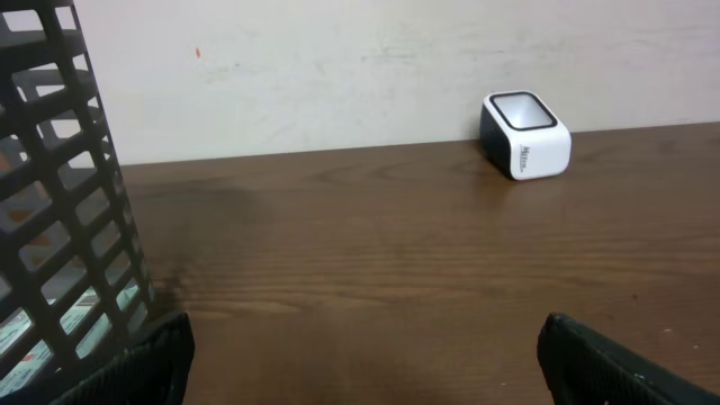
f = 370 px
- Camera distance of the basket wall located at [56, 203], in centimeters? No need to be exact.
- From the lens, the basket wall located at [56, 203] is about 18 cm away.
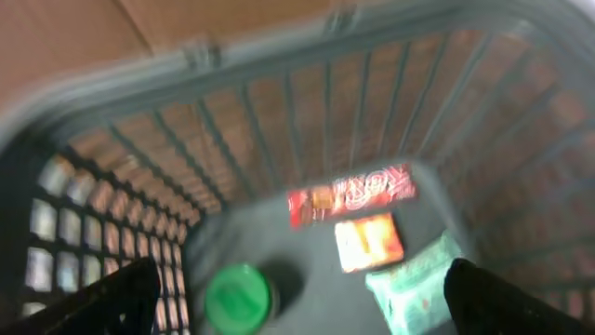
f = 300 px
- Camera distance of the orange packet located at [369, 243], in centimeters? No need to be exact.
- From the lens, the orange packet located at [369, 243] is about 36 cm away.
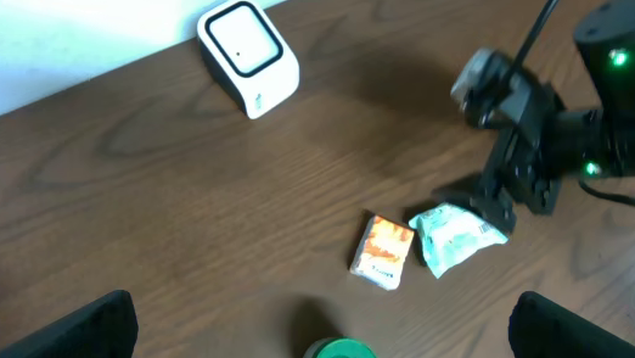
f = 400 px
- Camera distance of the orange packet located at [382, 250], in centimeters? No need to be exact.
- From the lens, the orange packet located at [382, 250] is about 46 cm away.
